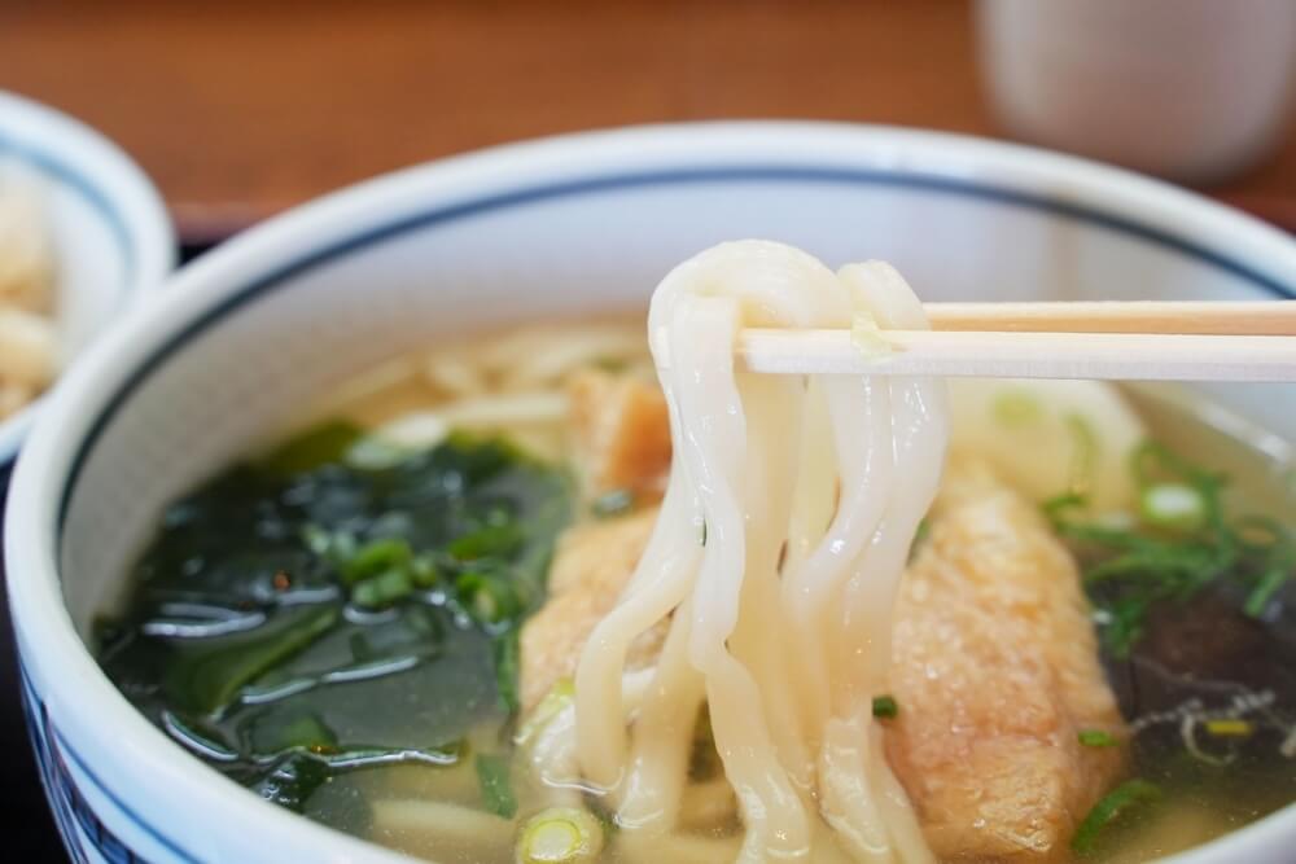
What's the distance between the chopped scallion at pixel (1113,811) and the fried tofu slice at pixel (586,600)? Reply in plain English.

The actual distance between the chopped scallion at pixel (1113,811) and the fried tofu slice at pixel (586,600) is close to 8.1 centimeters.

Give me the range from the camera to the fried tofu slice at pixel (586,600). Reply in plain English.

From the look of it, the fried tofu slice at pixel (586,600) is 31.1 centimeters from the camera.

